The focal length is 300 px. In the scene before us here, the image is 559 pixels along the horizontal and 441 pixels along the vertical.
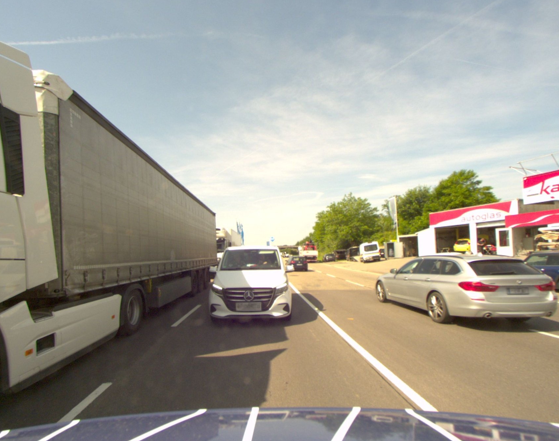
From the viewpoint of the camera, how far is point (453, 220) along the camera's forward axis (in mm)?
31995

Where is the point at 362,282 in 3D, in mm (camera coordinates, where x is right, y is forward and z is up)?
(4619, 17042, -3565)

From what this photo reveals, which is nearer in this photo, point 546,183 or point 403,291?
point 403,291

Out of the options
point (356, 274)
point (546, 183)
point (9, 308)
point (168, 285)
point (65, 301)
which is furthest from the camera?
point (356, 274)

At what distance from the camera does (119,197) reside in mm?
5467

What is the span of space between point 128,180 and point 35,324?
3.17m

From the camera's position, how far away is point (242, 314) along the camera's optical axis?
20.2 ft

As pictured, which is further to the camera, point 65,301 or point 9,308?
point 65,301

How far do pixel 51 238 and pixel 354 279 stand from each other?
17517mm

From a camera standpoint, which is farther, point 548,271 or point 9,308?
point 548,271

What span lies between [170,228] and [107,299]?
3571 mm

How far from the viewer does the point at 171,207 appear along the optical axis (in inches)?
346

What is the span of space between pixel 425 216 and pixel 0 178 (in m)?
48.5

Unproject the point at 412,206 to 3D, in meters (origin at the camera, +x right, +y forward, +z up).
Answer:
(19.83, 47.77, 1.74)

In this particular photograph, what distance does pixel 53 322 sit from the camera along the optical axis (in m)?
3.47

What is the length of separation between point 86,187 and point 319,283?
1365 centimetres

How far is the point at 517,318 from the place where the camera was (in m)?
4.62

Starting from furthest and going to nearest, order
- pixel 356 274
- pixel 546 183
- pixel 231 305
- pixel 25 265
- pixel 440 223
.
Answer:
pixel 440 223 > pixel 356 274 > pixel 546 183 > pixel 231 305 > pixel 25 265

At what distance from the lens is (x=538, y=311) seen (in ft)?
14.8

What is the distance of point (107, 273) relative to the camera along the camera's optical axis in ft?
15.8

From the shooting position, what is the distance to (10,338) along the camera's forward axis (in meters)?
2.78

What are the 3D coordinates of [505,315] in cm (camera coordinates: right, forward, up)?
(350, 481, -150)

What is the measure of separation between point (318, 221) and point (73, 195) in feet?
248
